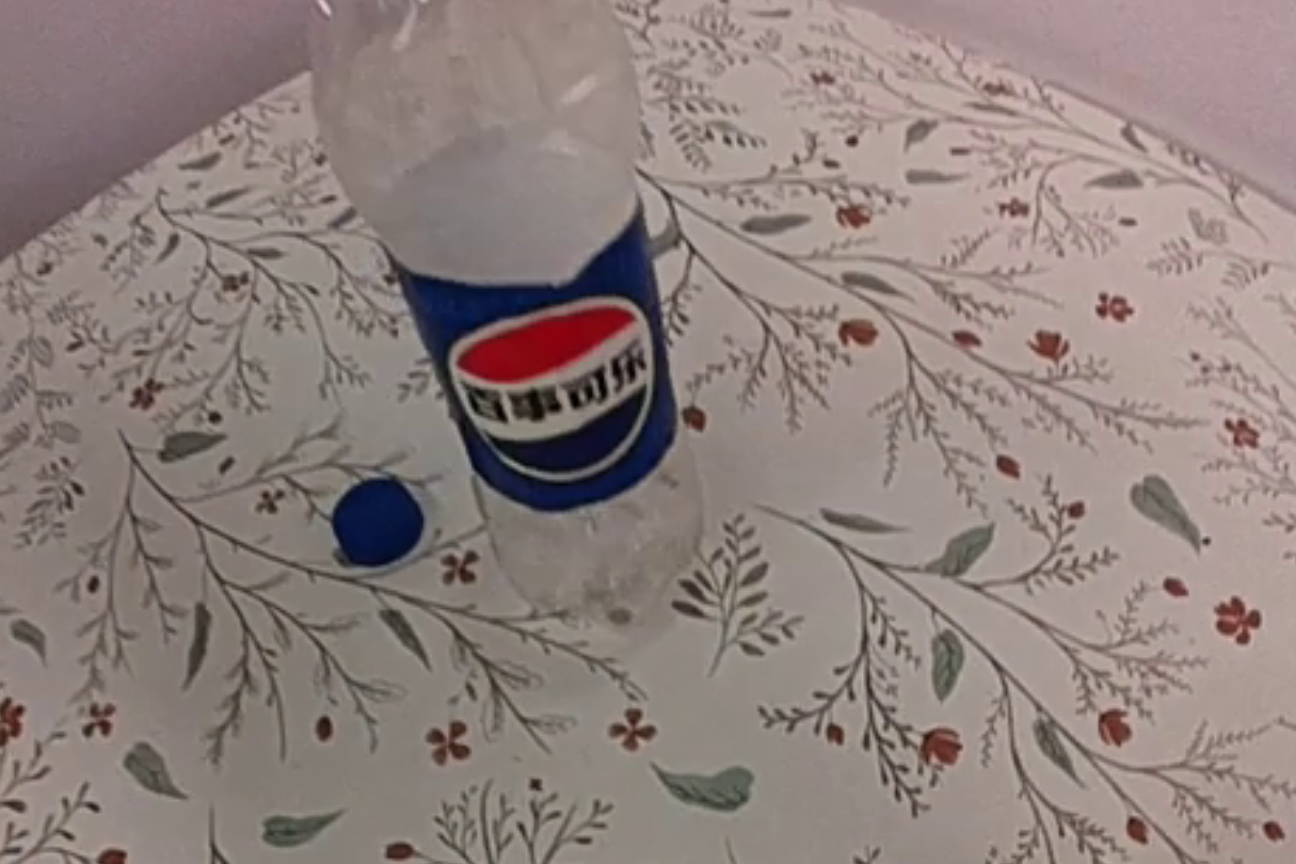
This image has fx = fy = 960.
the blue cap located at (376, 520) depth: 0.320 m
the Pepsi bottle located at (472, 55) distance to camera: 0.146 m
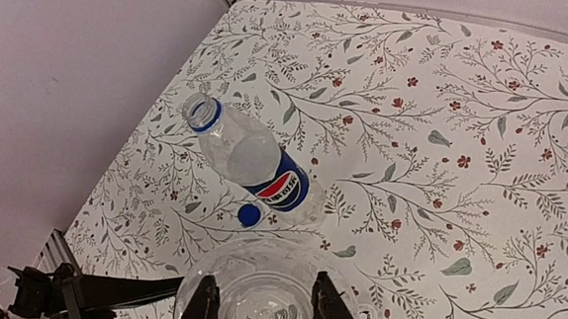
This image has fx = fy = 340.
the shorter bottle located at (241, 148) depth: 0.275 m
the blue cap located at (250, 214) distance to camera: 0.442 m
